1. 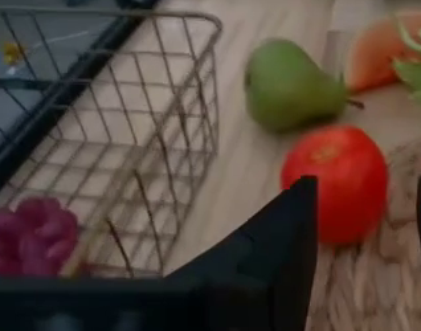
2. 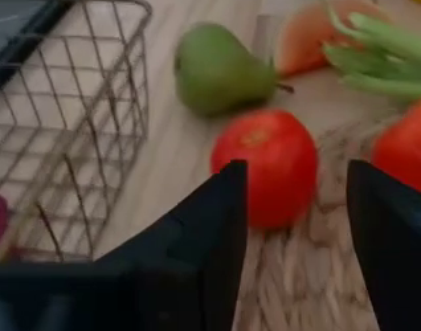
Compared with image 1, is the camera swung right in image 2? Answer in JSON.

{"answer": "yes"}

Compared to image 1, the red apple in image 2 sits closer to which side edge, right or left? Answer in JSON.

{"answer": "left"}

